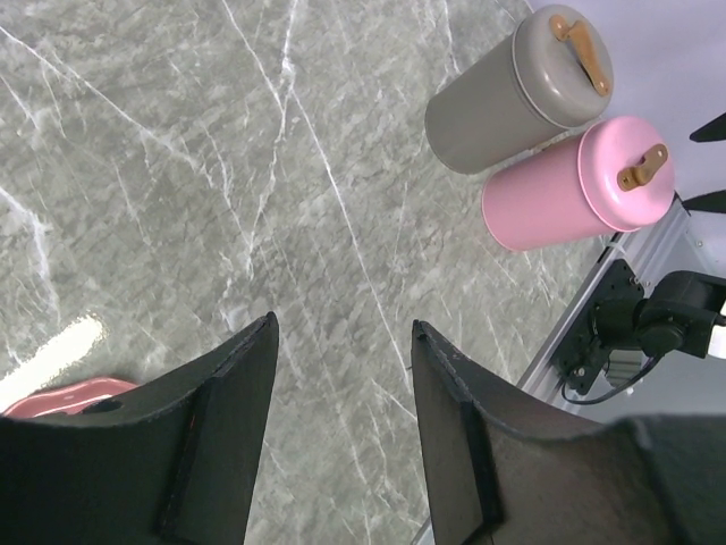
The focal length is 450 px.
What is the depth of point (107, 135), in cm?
36.5
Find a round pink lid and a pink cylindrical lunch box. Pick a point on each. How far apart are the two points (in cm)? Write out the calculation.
Round pink lid: pixel (614, 144), depth ≈ 39.2 cm
Pink cylindrical lunch box: pixel (604, 181), depth ≈ 38.9 cm
Offset in the image plane ≈ 3.5 cm
Depth offset = 39.2 - 38.9 = 0.3 cm
Straight-line distance = sqrt(offset in the image plane^2 + depth offset^2) = sqrt(3.5^2 + 0.3^2) = 3.5 cm
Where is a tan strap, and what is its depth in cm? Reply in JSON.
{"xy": [579, 34], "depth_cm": 36.8}
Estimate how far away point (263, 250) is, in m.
0.411
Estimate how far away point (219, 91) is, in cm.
40.9
